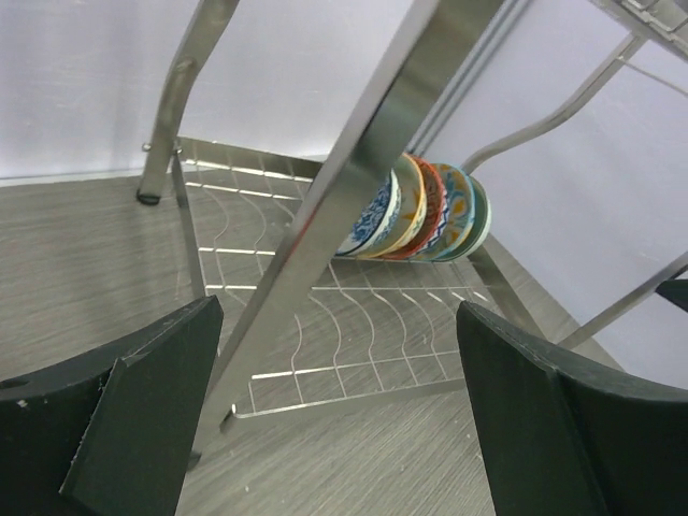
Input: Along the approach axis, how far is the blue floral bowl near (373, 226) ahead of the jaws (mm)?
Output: 196 mm
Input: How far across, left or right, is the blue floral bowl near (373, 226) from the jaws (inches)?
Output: right 1.1 in
